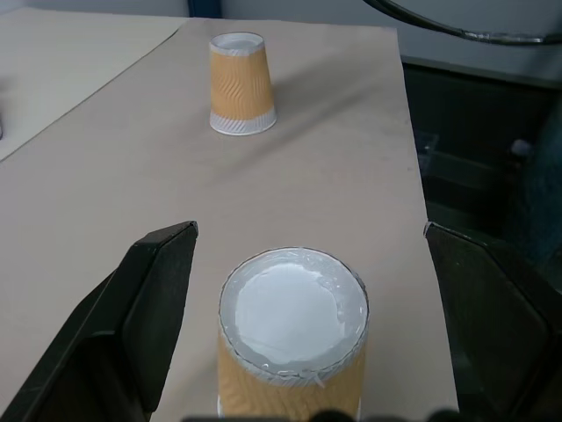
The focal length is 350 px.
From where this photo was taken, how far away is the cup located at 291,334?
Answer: Roughly 4.2 inches
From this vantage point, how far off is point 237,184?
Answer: Roughly 11.8 inches
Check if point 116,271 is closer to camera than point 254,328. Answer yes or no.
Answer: Yes
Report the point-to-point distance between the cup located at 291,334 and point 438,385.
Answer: Roughly 4.5 inches
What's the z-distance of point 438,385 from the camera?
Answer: Roughly 6.8 inches
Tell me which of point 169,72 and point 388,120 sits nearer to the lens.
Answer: Point 388,120
